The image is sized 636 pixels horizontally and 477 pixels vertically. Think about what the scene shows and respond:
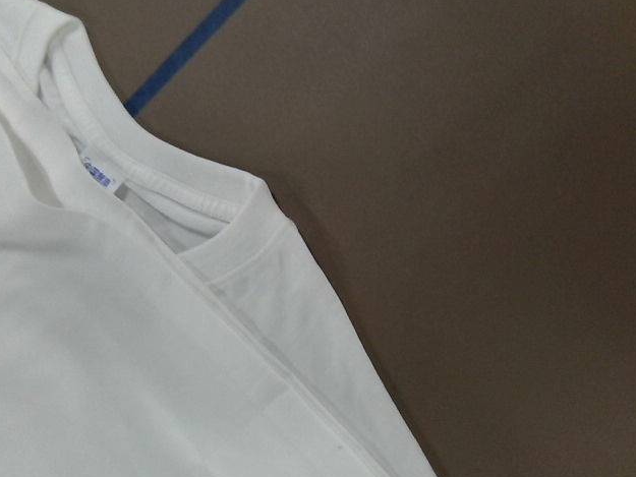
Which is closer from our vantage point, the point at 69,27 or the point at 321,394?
the point at 321,394

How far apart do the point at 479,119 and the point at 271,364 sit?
6.17 inches

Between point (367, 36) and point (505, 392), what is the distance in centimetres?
18.0

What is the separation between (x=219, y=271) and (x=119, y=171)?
79 millimetres

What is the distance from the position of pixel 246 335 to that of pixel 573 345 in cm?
15.5

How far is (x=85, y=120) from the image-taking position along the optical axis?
0.26m

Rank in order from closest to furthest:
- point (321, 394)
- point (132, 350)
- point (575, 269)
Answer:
point (575, 269)
point (321, 394)
point (132, 350)

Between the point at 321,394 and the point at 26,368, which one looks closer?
the point at 321,394

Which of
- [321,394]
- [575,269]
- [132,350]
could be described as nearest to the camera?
[575,269]

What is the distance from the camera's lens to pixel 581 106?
20.8 cm

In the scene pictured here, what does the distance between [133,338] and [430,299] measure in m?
0.16

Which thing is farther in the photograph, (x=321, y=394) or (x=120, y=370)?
(x=120, y=370)

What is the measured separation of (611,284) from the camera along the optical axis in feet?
0.68

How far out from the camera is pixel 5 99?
0.28 metres

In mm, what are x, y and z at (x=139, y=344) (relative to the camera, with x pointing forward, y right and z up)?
(258, -97, -58)

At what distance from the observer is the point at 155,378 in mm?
256

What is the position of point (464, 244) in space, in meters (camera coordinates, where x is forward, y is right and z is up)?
(0.220, 0.068, -0.003)

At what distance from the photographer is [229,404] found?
247 mm

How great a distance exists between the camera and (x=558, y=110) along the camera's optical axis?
0.691ft

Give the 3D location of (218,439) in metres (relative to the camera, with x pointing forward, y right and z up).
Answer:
(0.249, -0.053, -0.107)

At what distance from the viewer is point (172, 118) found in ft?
0.82

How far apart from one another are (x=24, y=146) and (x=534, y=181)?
276mm

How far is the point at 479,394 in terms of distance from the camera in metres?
0.22
